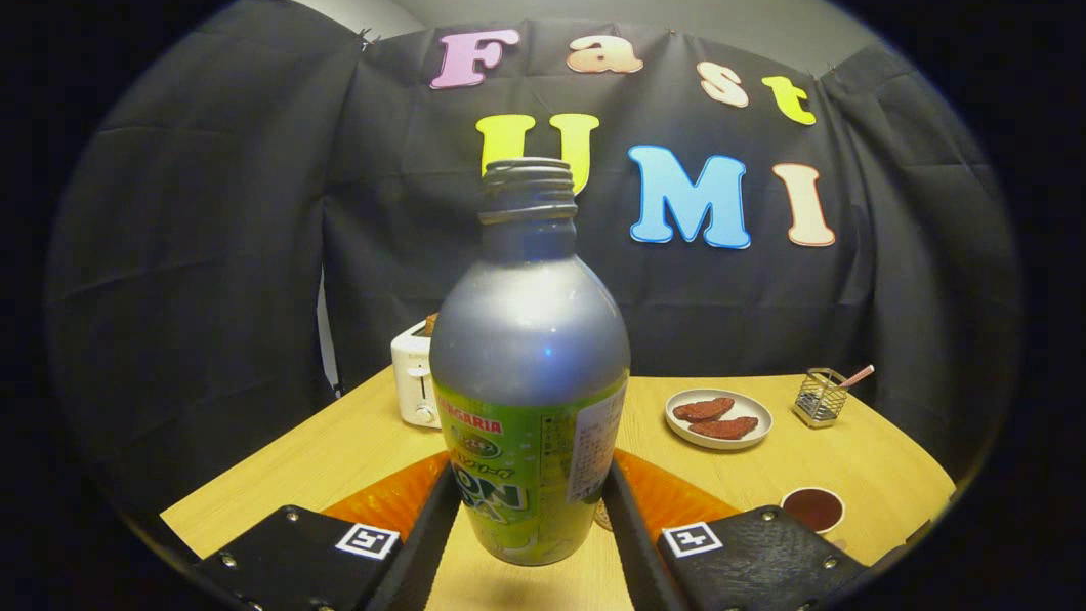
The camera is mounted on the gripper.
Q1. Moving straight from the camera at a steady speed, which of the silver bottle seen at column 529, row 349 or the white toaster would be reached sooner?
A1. the silver bottle

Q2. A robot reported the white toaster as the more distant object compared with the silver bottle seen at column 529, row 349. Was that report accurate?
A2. yes

